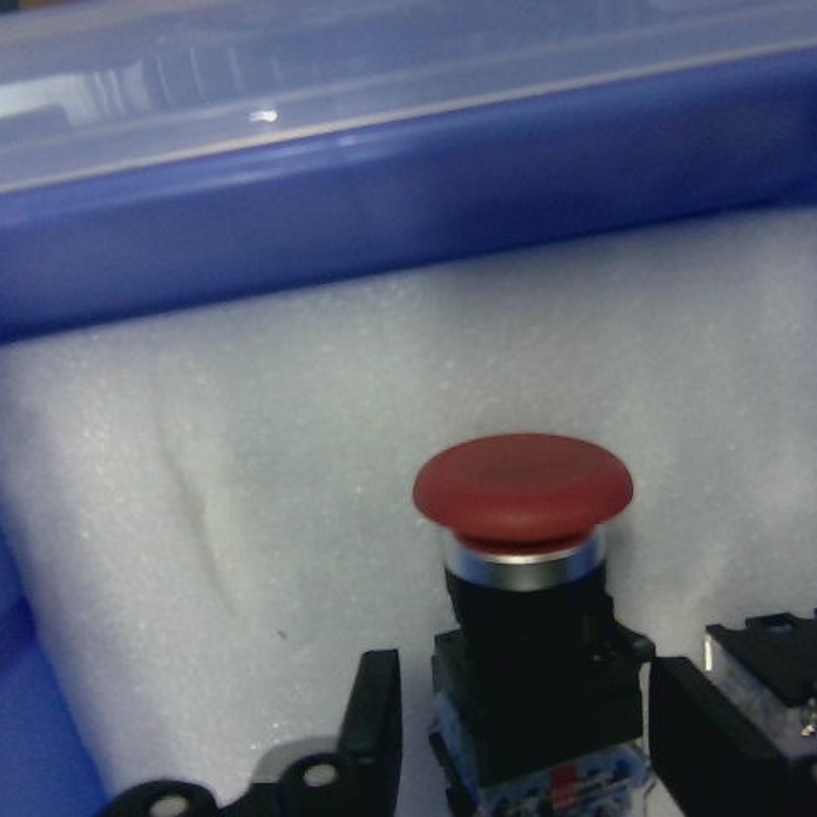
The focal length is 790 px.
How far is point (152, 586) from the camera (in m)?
0.16
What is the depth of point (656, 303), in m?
0.15
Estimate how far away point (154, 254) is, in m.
0.12
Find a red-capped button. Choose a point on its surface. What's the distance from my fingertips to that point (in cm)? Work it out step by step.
Where the fingertips would meet: pixel (524, 694), depth ~ 16.0 cm
Red-capped button: pixel (531, 492), depth ~ 13.5 cm
Forward = object depth - fingertip depth = 13.5 - 16.0 = -2.5 cm
Right of the fingertips ~ -0.1 cm
Down from the fingertips ~ -4.4 cm
Total distance = sqrt(forward**2 + right**2 + down**2) = sqrt((-2.5)**2 + (-0.1)**2 + (-4.4)**2) = 5.1 cm
